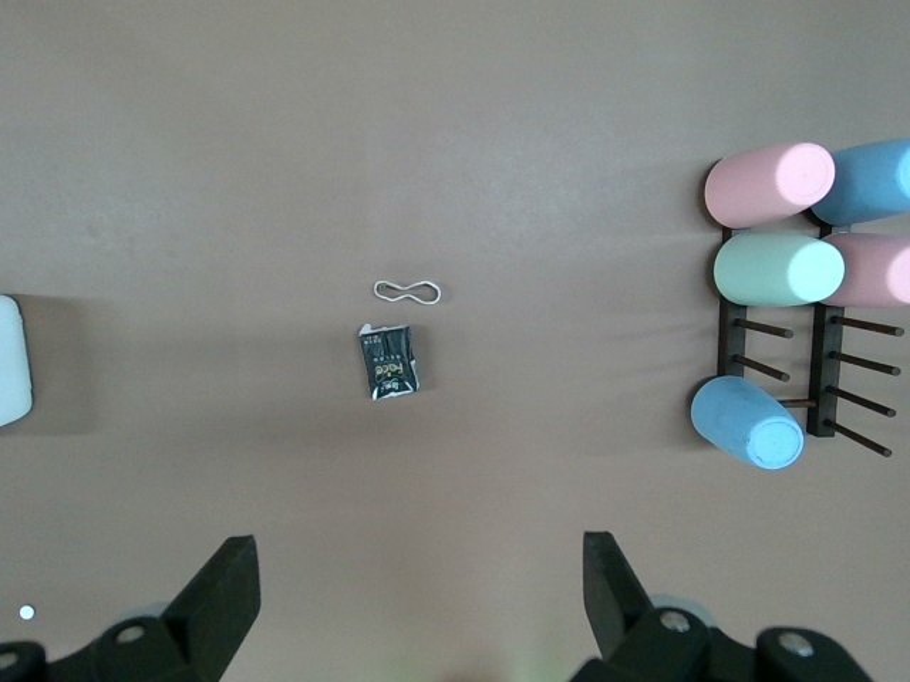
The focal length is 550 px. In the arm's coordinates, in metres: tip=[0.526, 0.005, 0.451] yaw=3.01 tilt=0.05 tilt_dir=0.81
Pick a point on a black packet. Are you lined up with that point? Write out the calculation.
Black packet: pixel (388, 363)
Where the gripper would land: (455, 335)
Offset right in the image ≈ -0.070 m
Offset up in the image ≈ -0.025 m
Image right, in the arm's axes = (cos(yaw), sin(yaw)) = (cos(3.01), sin(3.01)) = (-0.991, 0.131)
Image up, in the arm's axes = (-sin(yaw), cos(yaw)) = (-0.131, -0.991)
Move = offset right × image right + offset up × image up = -0.070 × (-0.991, 0.131) + (-0.025) × (-0.131, -0.991) = (0.073, 0.016) m
New position = tip + move = (0.526, 0.005) + (0.073, 0.016) = (0.599, 0.021) m
Distance to move = √(0.073² + 0.016²) = 0.075 m
Lined up (within 0.02 m)? 0.075 ≥ 0.02, so no
